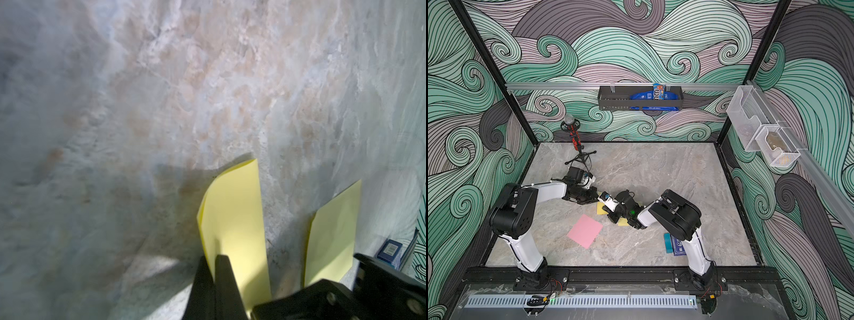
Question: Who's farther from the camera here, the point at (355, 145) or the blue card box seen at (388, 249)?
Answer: blue card box seen at (388, 249)

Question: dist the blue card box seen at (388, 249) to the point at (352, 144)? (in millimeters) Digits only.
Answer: 275

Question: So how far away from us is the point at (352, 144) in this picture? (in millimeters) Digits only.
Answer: 181

